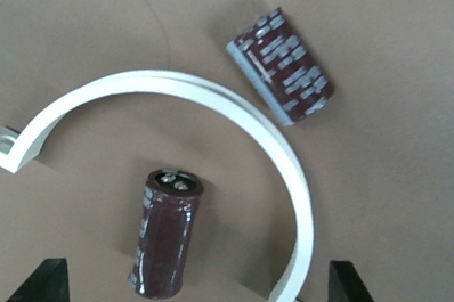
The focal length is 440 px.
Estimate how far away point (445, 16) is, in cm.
20.3
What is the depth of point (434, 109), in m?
0.21
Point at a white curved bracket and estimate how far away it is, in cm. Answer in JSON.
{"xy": [6, 147], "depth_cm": 22.7}
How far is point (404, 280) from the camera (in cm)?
23.9
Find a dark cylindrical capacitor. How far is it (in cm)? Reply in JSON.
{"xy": [172, 192], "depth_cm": 21.5}
